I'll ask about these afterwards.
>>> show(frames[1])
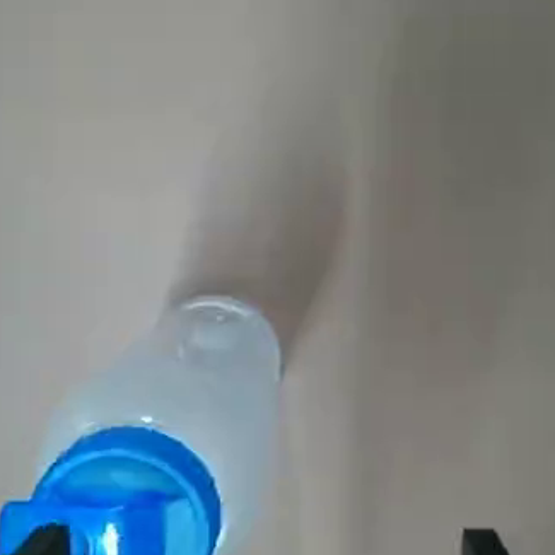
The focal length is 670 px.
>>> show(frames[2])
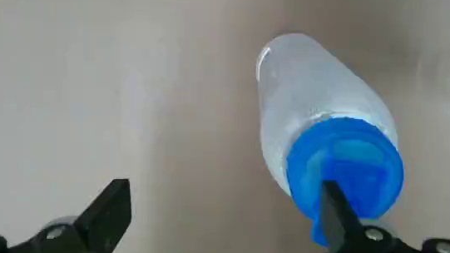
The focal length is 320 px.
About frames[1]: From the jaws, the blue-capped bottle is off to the left as seen in the photo.
